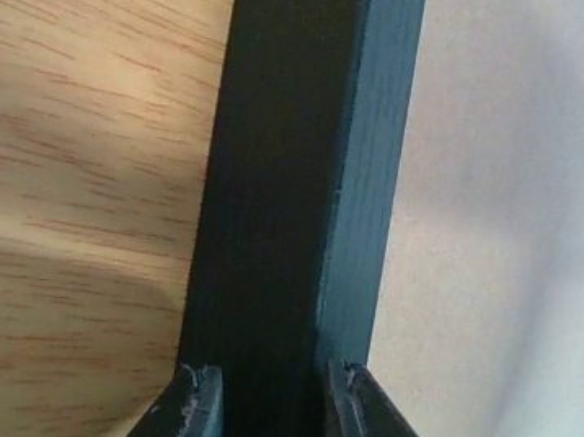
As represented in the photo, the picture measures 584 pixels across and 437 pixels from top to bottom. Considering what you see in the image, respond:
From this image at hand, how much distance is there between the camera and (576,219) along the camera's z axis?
27.8cm

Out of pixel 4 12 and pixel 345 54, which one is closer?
pixel 4 12

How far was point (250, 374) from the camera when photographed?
97mm

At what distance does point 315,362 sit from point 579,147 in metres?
0.214

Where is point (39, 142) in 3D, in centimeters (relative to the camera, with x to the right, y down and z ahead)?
(-3.2, -1.0, 7.9)

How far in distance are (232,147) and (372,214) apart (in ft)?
0.082

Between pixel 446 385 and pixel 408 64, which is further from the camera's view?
pixel 446 385

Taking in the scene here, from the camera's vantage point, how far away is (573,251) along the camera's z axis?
280 millimetres

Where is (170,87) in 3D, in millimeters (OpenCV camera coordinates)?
(-18, -20, 95)

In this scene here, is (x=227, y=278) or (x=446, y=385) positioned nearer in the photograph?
(x=227, y=278)

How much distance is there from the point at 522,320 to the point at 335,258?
0.534 feet

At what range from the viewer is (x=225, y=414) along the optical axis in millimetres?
99

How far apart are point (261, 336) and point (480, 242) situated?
0.114 m

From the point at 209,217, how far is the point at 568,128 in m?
0.194

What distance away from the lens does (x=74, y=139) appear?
83 millimetres

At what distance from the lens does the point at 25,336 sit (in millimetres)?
82

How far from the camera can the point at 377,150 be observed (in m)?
0.102

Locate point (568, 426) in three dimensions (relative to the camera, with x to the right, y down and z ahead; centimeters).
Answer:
(13.1, 9.8, 31.3)

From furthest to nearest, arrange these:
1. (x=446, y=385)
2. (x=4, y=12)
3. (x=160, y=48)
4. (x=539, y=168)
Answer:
(x=539, y=168) > (x=446, y=385) > (x=160, y=48) > (x=4, y=12)

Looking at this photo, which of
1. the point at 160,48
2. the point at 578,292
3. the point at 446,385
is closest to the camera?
the point at 160,48

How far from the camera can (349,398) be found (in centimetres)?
8.2

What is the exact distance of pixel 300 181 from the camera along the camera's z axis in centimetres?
9.6
